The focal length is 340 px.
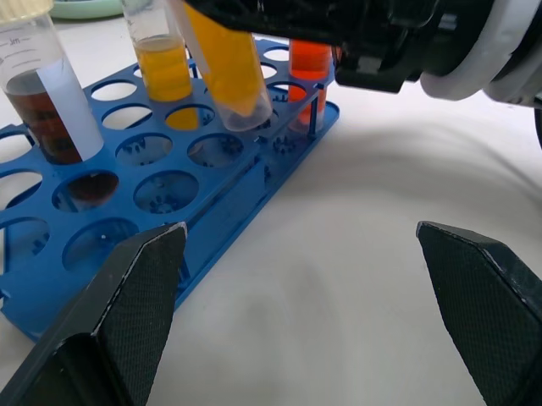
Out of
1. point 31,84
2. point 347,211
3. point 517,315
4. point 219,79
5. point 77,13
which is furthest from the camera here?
point 77,13

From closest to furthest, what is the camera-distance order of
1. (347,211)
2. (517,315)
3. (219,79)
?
(517,315)
(219,79)
(347,211)

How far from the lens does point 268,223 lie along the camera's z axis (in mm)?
191

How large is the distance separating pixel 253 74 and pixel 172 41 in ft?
0.188

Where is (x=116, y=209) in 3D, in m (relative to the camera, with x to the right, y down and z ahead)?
(-0.063, 0.002, 0.137)

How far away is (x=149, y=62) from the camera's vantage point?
0.609 ft

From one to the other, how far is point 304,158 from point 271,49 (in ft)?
0.317

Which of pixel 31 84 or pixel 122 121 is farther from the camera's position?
pixel 122 121

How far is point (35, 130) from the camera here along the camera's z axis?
14.5 cm

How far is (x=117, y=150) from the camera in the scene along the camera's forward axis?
167 millimetres

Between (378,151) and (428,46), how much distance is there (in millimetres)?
121

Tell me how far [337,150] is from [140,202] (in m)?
0.142

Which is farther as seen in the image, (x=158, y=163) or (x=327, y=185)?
(x=327, y=185)

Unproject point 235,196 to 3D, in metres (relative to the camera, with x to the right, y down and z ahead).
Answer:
(-0.017, -0.003, 0.164)

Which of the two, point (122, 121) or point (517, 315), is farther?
point (122, 121)

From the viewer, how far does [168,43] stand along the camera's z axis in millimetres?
182

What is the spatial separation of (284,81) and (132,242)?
171 millimetres

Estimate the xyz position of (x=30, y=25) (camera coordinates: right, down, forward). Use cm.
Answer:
(-8.9, -6.6, 12.2)

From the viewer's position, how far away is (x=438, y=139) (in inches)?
9.54

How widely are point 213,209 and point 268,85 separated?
104 millimetres

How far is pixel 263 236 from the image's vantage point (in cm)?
18.4

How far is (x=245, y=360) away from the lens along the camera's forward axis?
5.43 inches

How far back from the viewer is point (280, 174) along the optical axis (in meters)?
0.210
